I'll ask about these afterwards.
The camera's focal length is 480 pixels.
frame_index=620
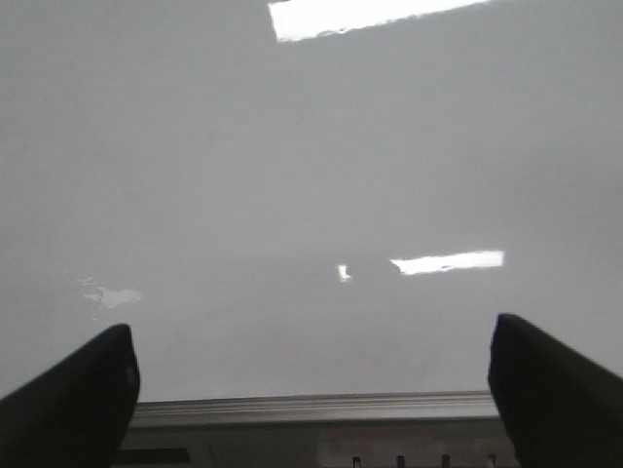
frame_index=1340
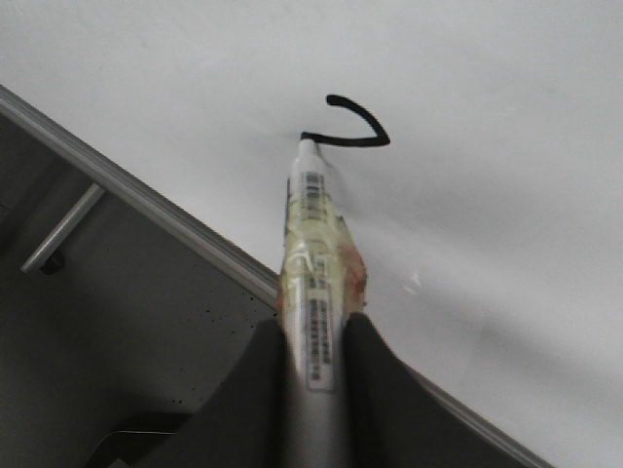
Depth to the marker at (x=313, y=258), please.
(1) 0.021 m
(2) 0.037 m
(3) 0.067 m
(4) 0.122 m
(4) 0.122 m
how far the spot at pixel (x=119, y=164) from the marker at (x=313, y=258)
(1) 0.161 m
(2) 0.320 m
(1) 0.161 m
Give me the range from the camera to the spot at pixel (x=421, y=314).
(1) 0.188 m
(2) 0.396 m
(1) 0.188 m
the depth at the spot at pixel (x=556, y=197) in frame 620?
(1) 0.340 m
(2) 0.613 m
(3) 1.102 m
(1) 0.340 m
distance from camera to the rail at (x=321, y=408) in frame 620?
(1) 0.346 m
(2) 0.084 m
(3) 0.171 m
(1) 0.346 m
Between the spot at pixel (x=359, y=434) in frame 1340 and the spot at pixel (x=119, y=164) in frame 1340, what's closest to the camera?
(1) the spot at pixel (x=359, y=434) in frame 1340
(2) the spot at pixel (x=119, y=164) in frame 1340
(1) the spot at pixel (x=359, y=434) in frame 1340
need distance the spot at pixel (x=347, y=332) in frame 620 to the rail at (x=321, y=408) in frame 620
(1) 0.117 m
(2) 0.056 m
(2) 0.056 m
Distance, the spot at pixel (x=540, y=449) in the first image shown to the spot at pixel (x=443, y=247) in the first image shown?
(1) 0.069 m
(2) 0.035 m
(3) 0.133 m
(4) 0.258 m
(4) 0.258 m
